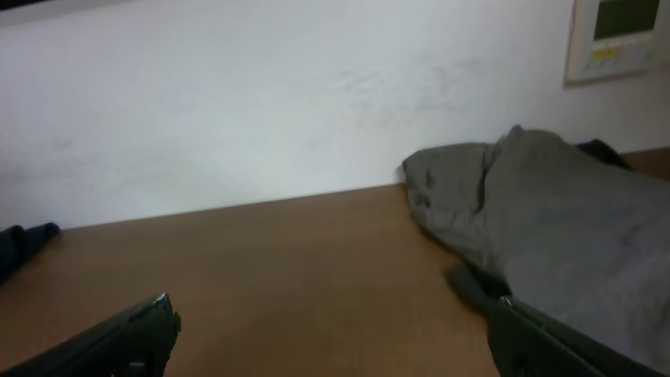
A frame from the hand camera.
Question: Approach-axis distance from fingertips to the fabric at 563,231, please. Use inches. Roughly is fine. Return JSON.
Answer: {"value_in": 9}

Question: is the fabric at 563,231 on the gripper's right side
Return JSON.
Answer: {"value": true}

